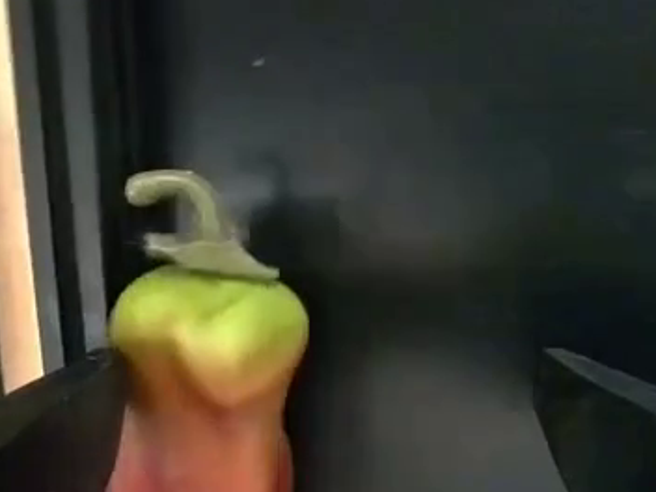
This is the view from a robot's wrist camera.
Which object lies further away from the lens, the spot at (561, 429) or the spot at (394, 414)? -> The spot at (394, 414) is the farther one.
Which object lies further away from the lens, the spot at (127, 416) or the spot at (299, 489)? -> The spot at (299, 489) is the farther one.
What's the camera's distance to the spot at (181, 49) in inches? -> 4.8 inches, roughly.
Can you tell how far the spot at (487, 233) is from the camera in inches? -> Approximately 4.3 inches.
For the log: distance between the spot at (394, 414) and the spot at (94, 246) in inches? -> roughly 2.7 inches
What depth does the camera see the spot at (94, 246) at in inches? -> About 4.6 inches from the camera.
